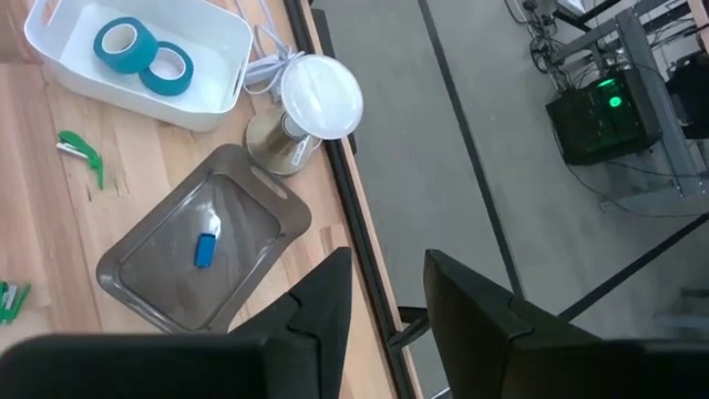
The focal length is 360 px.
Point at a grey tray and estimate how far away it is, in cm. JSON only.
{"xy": [229, 203], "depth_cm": 46.9}
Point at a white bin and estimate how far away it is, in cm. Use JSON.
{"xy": [188, 22], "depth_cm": 45.6}
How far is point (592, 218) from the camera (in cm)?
264.4
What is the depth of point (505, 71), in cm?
252.8
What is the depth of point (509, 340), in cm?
5.9
